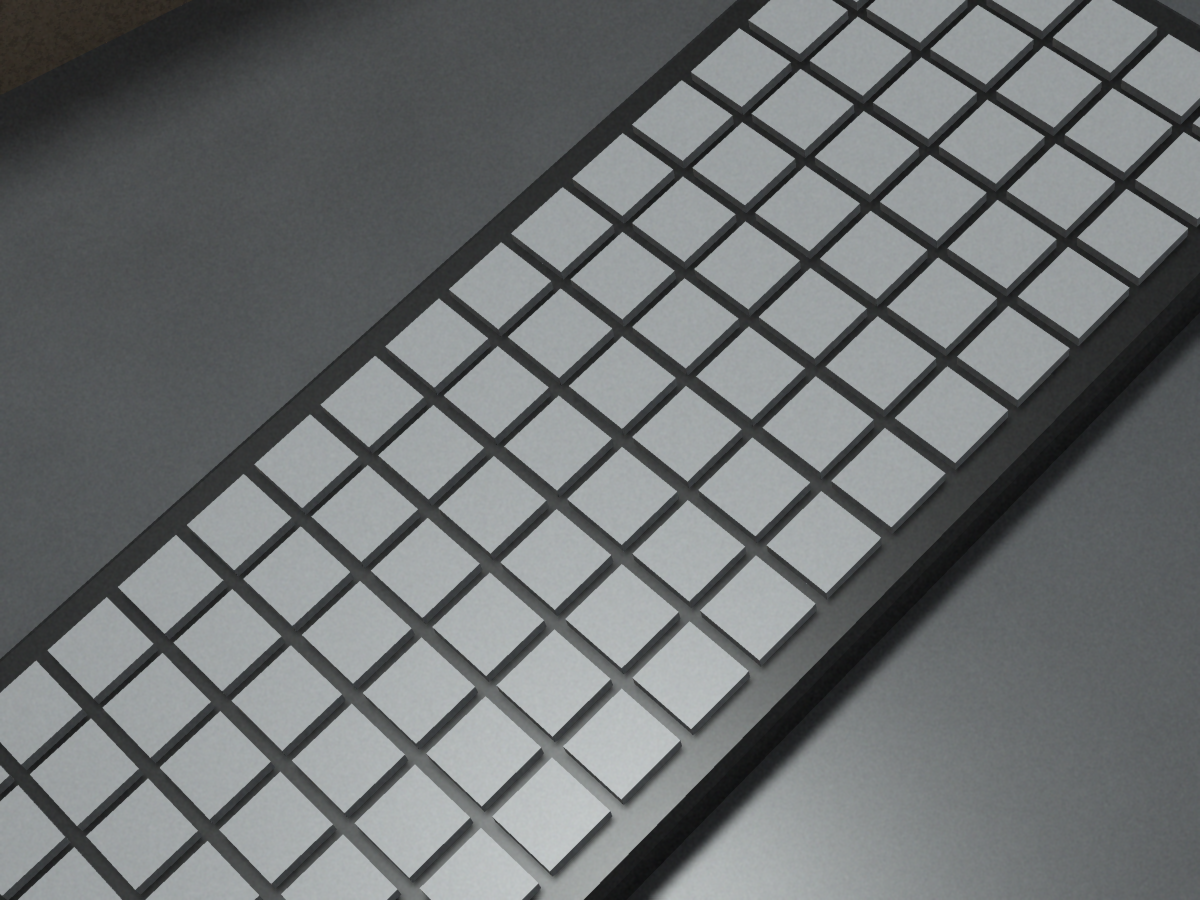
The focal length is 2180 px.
Input: Estimate the distance from the camera to the keyboard near x=625, y=470.
Output: 446 mm
Input: Would you say point x=798, y=842 lies more than 600 mm from where the camera is? Yes or no?
Output: no
Input: So how far away from us is point x=366, y=756 in this picture?
Output: 424 mm
Input: When you look at this picture and think about how far things are from the camera, which would you say is nearer, point x=175, y=336 or point x=678, y=676?
Output: point x=678, y=676
Input: how far away is point x=375, y=601 from the camera in this shot
Output: 440 mm
Input: Please determine how far apart point x=175, y=336 and the keyboard near x=625, y=470 are.
Output: 121 mm
Input: Does the gap between the lens and point x=1090, y=48 exceed 300 mm? Yes or no?
Output: yes
